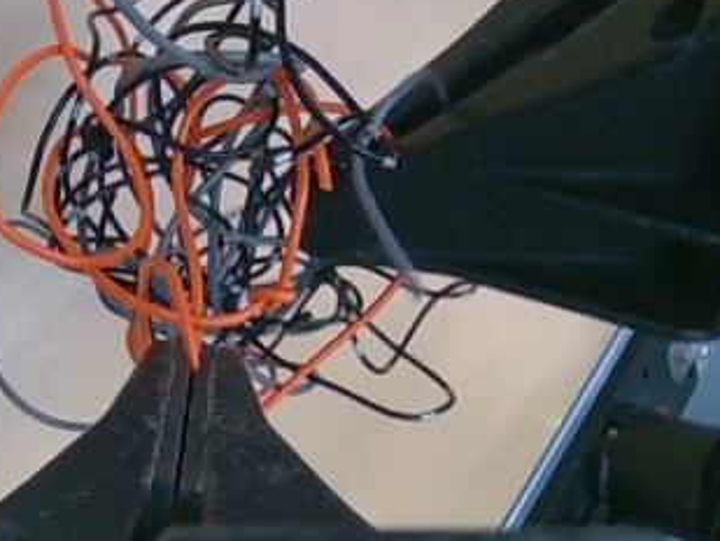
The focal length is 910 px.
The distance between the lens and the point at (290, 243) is 6 inches.
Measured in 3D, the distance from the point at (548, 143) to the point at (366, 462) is 10 inches.
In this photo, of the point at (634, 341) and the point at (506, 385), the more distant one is the point at (634, 341).
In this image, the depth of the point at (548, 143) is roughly 6 inches.
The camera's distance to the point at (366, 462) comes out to 15 inches.
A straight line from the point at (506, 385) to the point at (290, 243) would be 12 inches long.
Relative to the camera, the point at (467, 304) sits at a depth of 17 inches.
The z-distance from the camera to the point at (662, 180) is 6 inches.
